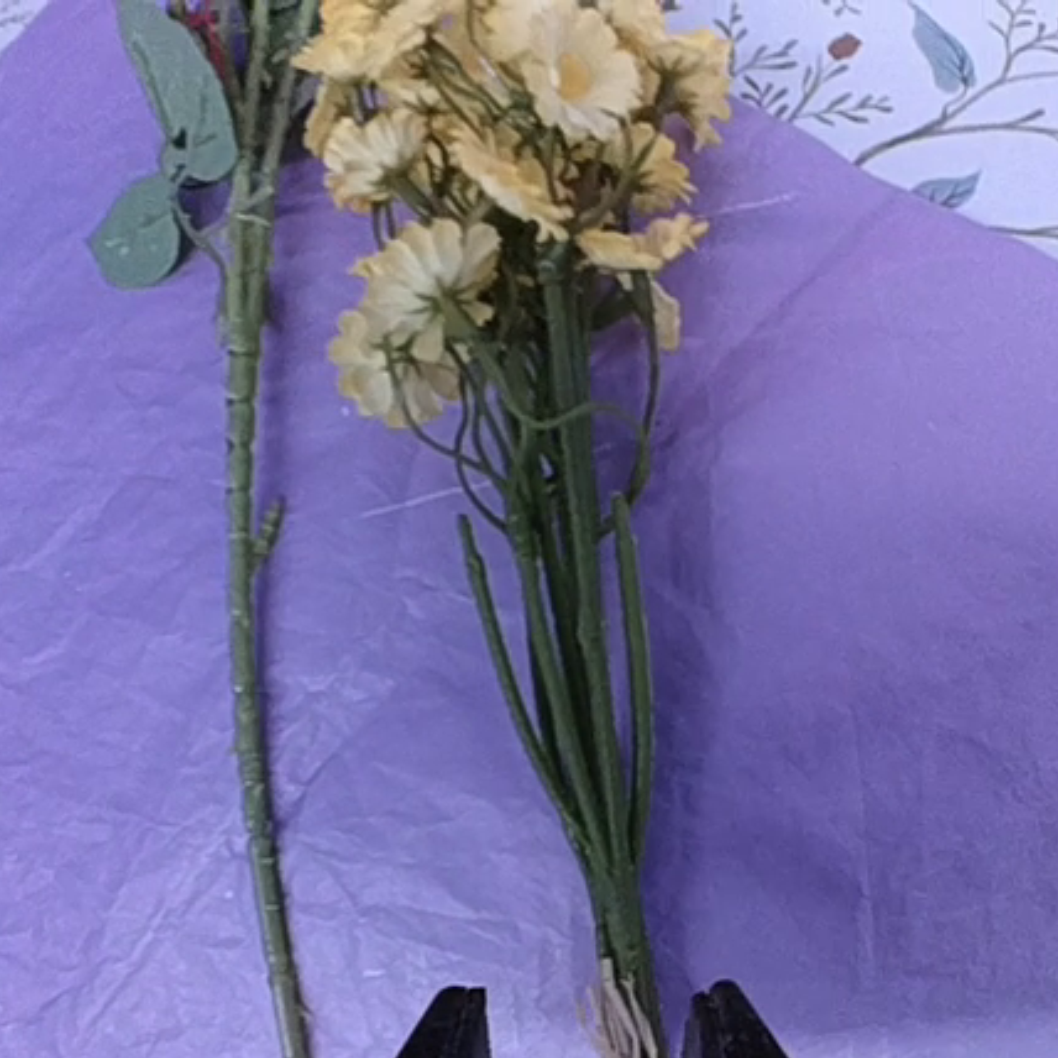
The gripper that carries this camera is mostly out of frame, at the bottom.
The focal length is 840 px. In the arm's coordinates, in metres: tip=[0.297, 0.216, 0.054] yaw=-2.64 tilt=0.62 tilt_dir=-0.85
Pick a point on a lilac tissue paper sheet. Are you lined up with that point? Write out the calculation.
Lilac tissue paper sheet: pixel (1007, 826)
Where the gripper would land if it went straight down: (619, 946)
Gap right in the image ≈ 0.068 m
Gap up in the image ≈ 0.016 m
Image right, in the arm's axes = (cos(yaw), sin(yaw)) = (cos(-2.64), sin(-2.64)) = (-0.877, -0.481)
Image up, in the arm's axes = (-sin(yaw), cos(yaw)) = (0.481, -0.877)
Move = gap right * image right + gap up * image up = 0.068 * (-0.877, -0.481) + 0.016 * (0.481, -0.877) = (-0.052, -0.047) m
Target = tip + move = (0.297, 0.216) + (-0.052, -0.047) = (0.245, 0.169) m
Distance to move = sqrt((-0.052)^2 + (-0.047)^2) = 0.070 m
Lined up (within 0.02 m)? 0.070 >= 0.02, so no
